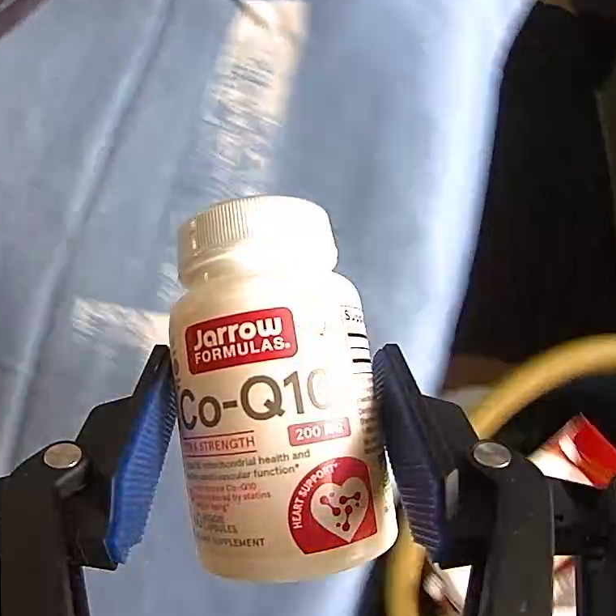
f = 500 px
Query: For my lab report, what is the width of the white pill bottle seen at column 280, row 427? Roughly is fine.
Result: roughly 4 centimeters
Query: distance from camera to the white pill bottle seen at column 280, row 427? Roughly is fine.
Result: Maybe 9 centimeters.
